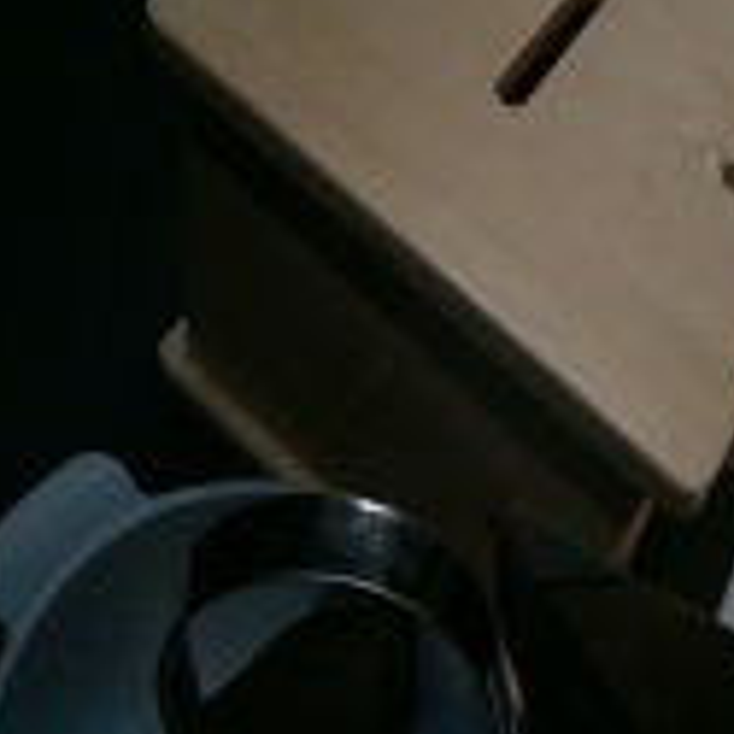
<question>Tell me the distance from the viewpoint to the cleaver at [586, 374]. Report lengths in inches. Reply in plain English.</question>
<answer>I can't answer that: there isn't a cleaver in the photo.</answer>
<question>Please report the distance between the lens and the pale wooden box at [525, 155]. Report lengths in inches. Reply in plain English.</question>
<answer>The distance from the camera to the pale wooden box at [525, 155] comes out to 7.6 inches.</answer>
